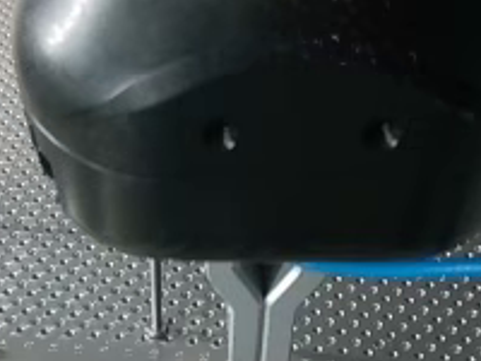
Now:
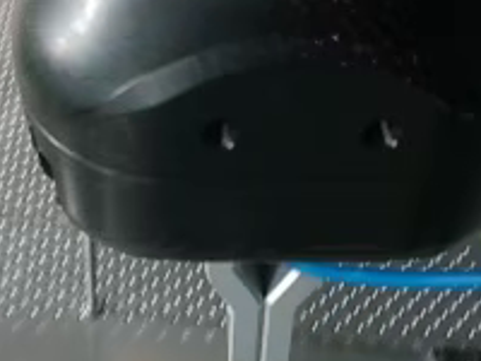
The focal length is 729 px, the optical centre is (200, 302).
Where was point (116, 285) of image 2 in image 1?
[183, 306]
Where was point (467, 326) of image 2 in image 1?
out of view
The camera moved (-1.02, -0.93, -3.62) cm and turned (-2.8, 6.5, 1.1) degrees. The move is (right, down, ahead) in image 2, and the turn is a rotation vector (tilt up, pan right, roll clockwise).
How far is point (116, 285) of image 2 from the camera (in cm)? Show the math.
Match in image 1: (183, 306)
Lens distortion: small
With the camera's turn undone = (183, 306) rotated by (2.8, -6.5, -1.1) degrees = (99, 271)
Parallax in x = 99 − 116 = -17 px
Pixels from centre = 99 − 200 = -101 px
Depth = (focal length × move right − pixels from centre × move ahead) ÷ parallax = (729 × (-1.02) − (-101) × (-3.62)) ÷ (-17) = (-743.58 − 365.62) ÷ (-17) = -1109.2 ÷ (-17) = 65.2 cm
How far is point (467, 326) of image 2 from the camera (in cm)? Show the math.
Match in image 1: out of view, so can't triangulate
Estimated depth ≈ 65.1 cm
